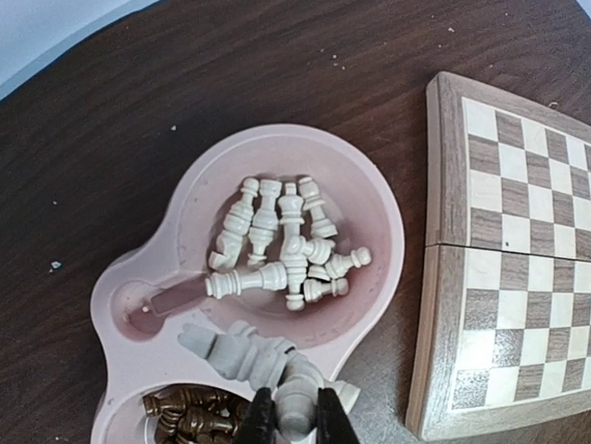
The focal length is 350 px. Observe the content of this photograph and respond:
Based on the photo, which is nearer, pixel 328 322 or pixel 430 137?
pixel 328 322

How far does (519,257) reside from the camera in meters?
0.232

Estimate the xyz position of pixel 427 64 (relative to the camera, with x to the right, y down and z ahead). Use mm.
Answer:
(119, -142, 279)

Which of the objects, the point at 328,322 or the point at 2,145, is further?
the point at 2,145

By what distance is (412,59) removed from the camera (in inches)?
10.93

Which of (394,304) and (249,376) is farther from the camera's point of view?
(394,304)

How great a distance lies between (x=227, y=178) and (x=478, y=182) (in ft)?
0.594

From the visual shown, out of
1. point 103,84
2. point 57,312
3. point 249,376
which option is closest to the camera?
point 249,376

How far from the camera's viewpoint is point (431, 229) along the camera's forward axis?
0.239 metres

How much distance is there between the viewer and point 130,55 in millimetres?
252

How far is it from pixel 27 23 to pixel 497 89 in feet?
1.371

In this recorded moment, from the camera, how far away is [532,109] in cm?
25.7

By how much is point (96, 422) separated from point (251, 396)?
0.315 ft

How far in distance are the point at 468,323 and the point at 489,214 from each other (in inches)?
3.22

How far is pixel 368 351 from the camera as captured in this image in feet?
0.768

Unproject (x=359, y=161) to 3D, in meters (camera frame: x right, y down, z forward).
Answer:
(0.038, -0.036, 0.201)

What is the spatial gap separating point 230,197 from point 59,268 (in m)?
0.144

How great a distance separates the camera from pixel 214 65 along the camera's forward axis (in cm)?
25.7

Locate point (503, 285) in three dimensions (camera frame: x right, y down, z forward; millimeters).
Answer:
(155, 47, 227)

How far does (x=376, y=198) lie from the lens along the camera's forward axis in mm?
203

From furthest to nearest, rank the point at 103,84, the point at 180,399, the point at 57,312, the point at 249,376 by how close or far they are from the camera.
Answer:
the point at 103,84, the point at 57,312, the point at 180,399, the point at 249,376

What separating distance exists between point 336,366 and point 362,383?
65 mm

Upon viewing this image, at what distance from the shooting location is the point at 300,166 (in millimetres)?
222
